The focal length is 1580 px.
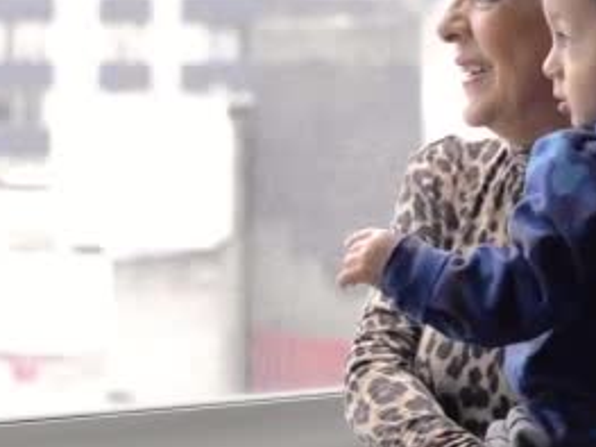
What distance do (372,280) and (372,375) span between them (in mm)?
287

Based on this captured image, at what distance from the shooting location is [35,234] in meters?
1.88

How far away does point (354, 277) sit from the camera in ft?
4.25

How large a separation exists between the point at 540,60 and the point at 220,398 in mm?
665

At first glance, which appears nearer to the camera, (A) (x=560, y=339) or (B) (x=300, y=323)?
(A) (x=560, y=339)

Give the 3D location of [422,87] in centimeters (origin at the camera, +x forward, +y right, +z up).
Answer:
(210, 17, 18)

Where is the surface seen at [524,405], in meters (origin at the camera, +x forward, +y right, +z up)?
(1.40, 0.20, -0.16)

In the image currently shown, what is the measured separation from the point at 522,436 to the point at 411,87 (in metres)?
0.81

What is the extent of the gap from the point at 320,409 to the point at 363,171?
0.31 m

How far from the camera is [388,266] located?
1281 millimetres

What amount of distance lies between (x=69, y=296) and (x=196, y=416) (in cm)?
21

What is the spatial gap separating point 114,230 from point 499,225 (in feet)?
1.82

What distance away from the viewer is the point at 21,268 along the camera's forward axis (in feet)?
6.15

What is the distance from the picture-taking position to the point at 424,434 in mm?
1457

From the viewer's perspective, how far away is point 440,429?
57.4 inches

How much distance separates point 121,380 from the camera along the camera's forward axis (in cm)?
194

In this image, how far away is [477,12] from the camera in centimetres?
156

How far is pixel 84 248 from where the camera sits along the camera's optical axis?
1.90 meters

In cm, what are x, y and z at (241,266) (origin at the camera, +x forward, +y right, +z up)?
(201, -7, -5)

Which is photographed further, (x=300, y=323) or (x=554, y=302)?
(x=300, y=323)
